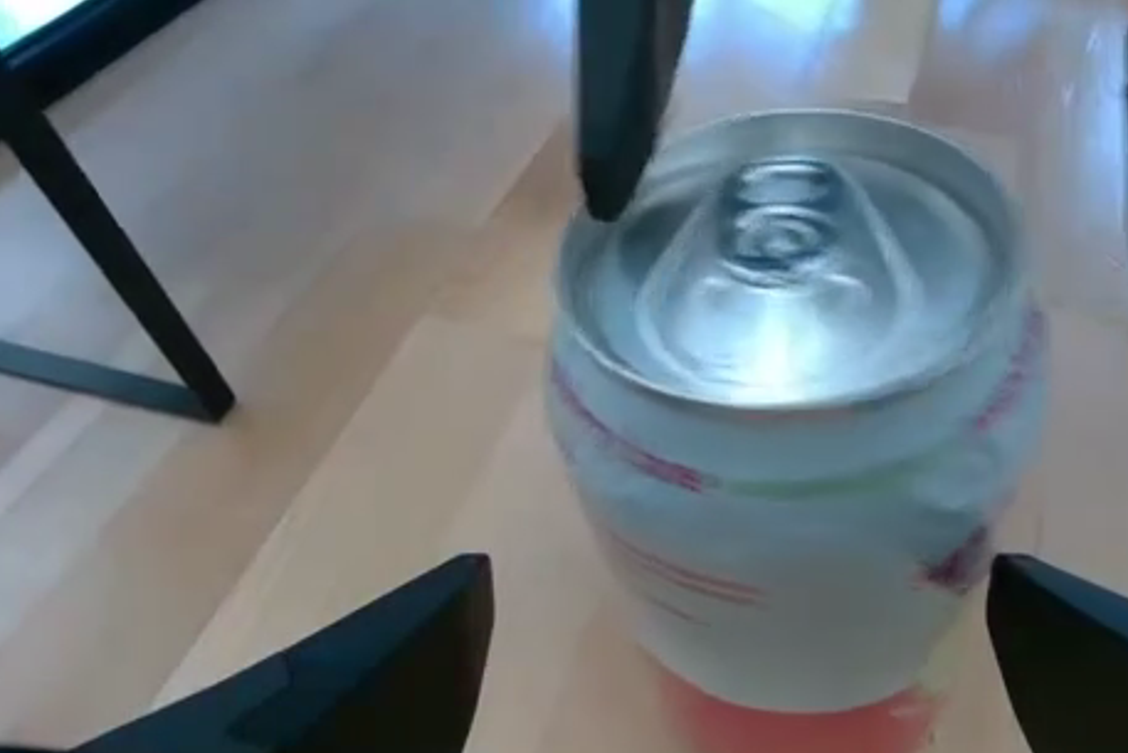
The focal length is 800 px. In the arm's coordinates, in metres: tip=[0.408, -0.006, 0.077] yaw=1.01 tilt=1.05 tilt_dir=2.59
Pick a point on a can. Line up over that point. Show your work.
Can: pixel (796, 381)
Going straight down, the gripper lands at: (732, 586)
Offset right in the image ≈ 0.006 m
Offset up in the image ≈ 0.009 m
Image right, in the arm's axes = (cos(yaw), sin(yaw)) = (cos(1.01), sin(1.01)) = (0.532, 0.847)
Image up, in the arm's axes = (-sin(yaw), cos(yaw)) = (-0.847, 0.532)
Move = offset right × image right + offset up × image up = 0.006 × (0.532, 0.847) + 0.009 × (-0.847, 0.532) = (-0.004, 0.010) m
New position = tip + move = (0.408, -0.006) + (-0.004, 0.010) = (0.404, 0.004) m
Length of the move = √((-0.004)² + 0.010²) = 0.011 m
Lined up before the move (within 0.02 m)? 0.011 < 0.02, so yes
